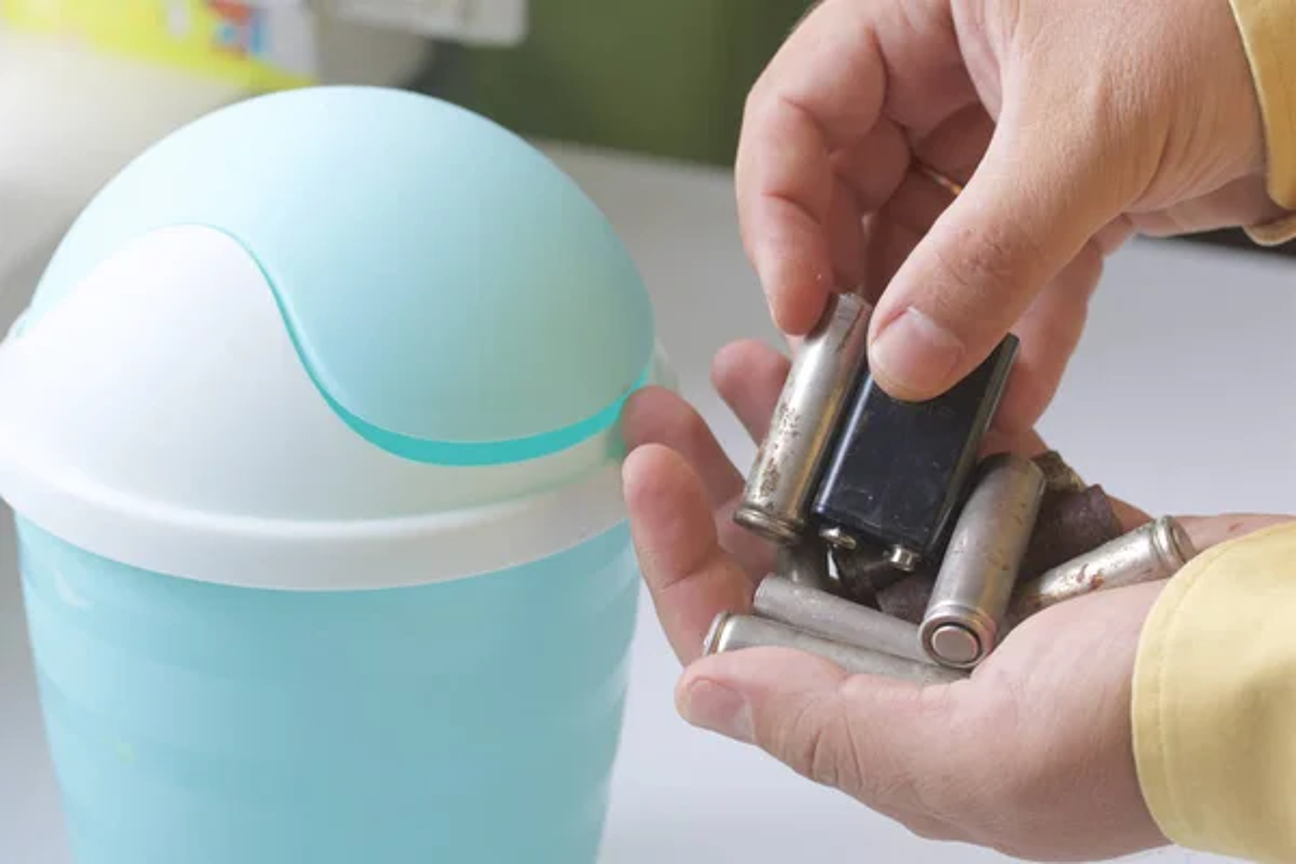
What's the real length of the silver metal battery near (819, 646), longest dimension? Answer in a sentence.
The overall length of the silver metal battery near (819, 646) works out to 4.8cm.
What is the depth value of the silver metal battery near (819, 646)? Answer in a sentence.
Along the camera's viewing axis, the silver metal battery near (819, 646) is 48.3cm out.
